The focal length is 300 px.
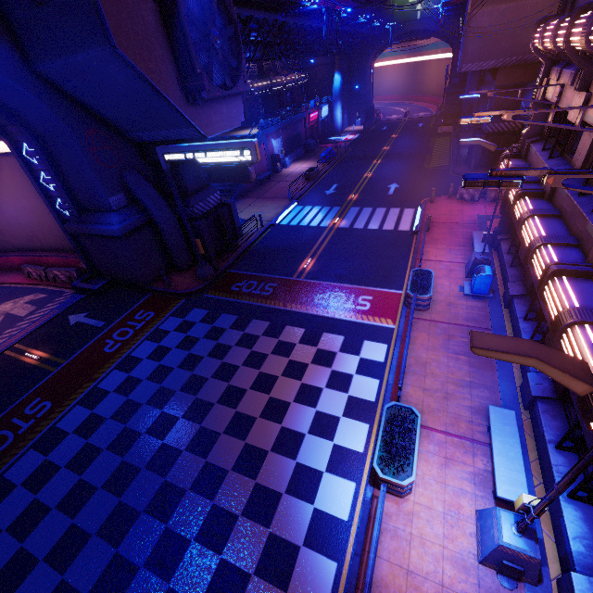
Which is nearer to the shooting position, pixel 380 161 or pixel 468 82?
pixel 380 161

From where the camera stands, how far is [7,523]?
28.5ft

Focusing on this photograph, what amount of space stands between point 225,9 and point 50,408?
18.8 m

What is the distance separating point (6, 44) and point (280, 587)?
19888mm

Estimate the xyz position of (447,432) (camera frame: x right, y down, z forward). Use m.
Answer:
(4.54, 4.10, 8.95)

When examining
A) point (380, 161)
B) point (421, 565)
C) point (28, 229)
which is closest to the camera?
point (421, 565)

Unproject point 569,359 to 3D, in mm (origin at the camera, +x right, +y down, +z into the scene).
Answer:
(3327, 774, 3615)

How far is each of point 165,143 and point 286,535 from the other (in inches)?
703

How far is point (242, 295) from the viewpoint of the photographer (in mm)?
16391

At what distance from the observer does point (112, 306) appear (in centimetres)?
1719

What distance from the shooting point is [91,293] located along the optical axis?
60.8 feet

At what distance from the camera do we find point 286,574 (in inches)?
277

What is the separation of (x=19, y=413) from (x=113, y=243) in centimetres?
915

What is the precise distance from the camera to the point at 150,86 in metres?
11.7

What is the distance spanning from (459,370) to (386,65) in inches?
3600

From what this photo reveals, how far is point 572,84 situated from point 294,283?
42.3ft

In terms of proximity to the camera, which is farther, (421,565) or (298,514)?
(298,514)

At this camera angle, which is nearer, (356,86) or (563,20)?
(563,20)

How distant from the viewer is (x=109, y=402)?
1170 centimetres

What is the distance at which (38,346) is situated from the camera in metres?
15.1

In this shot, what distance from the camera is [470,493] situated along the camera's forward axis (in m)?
7.65

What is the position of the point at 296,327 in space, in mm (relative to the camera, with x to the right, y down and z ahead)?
(-21, 1439, 13750)

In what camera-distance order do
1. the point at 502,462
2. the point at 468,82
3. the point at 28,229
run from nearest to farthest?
the point at 502,462
the point at 28,229
the point at 468,82
